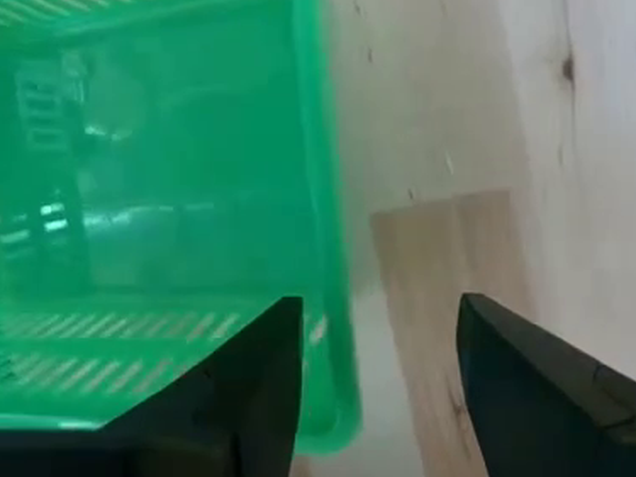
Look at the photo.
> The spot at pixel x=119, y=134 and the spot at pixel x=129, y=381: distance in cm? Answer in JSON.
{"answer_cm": 7.6}
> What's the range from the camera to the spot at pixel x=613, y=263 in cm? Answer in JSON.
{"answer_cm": 13.8}
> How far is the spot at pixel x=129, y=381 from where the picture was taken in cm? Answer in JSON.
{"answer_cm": 15.1}
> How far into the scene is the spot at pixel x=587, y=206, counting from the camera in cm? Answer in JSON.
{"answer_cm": 13.7}
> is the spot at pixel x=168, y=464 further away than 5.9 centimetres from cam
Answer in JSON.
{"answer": false}
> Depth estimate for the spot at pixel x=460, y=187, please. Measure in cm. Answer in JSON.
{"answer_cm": 14.6}
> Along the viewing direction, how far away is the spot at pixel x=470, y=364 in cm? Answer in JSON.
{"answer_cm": 9.5}
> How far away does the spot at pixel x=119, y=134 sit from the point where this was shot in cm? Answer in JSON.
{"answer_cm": 17.4}
